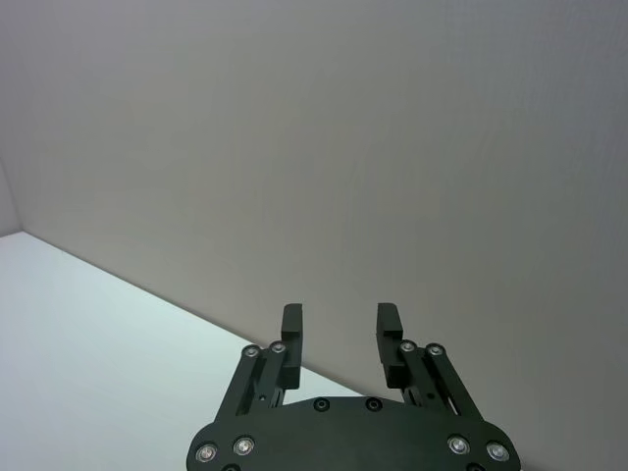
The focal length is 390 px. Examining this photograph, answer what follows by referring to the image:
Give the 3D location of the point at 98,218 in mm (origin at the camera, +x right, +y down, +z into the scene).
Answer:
(-333, -26, 586)

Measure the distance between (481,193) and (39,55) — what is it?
598mm

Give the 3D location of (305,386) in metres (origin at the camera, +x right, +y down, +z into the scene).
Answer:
(-0.011, 0.162, 0.412)

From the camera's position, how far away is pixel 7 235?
2.406 ft

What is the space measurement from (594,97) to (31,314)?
638 millimetres

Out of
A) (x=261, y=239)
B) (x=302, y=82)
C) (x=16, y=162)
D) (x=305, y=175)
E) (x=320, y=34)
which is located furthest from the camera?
(x=16, y=162)

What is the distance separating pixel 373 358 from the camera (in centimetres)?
38.3

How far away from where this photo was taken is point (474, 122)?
262 millimetres

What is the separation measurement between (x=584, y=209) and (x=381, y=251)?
0.151 m

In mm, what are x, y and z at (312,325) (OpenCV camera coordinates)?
(-4, 97, 414)

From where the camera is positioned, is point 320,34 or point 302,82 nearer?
point 320,34

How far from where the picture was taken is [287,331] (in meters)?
0.153

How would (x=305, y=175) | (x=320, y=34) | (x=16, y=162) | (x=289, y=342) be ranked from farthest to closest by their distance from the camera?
(x=16, y=162), (x=305, y=175), (x=320, y=34), (x=289, y=342)

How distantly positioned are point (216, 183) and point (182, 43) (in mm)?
143

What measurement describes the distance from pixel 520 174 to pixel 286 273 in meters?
0.242

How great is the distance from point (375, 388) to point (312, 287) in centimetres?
12.3

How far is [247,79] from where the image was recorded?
352mm

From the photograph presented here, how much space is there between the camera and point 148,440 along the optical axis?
0.341m

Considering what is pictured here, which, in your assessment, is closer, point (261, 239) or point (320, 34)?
point (320, 34)

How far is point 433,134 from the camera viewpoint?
28.0 cm

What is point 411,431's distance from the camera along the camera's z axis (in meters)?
0.114

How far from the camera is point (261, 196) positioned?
1.284ft
